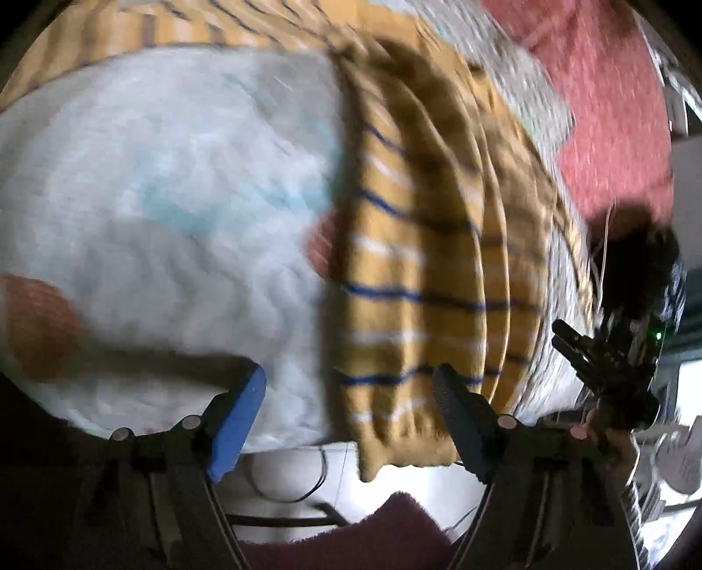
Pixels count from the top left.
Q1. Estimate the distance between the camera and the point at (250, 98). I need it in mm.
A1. The point at (250, 98) lies at roughly 92 mm from the camera.

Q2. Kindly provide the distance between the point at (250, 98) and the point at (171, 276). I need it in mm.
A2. The 3D distance between the point at (250, 98) and the point at (171, 276) comes to 85 mm.

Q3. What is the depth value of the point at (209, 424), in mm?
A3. The z-distance from the camera to the point at (209, 424) is 66 mm.

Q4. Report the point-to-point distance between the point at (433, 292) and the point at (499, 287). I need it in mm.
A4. distance from the point at (433, 292) to the point at (499, 287) is roughly 65 mm

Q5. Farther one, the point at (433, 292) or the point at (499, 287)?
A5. Comparing how far the point at (433, 292) and the point at (499, 287) are from the camera, the farther is the point at (499, 287).

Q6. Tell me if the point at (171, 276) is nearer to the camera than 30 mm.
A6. No

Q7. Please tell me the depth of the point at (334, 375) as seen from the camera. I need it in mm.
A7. The camera sees the point at (334, 375) at a depth of 109 mm.

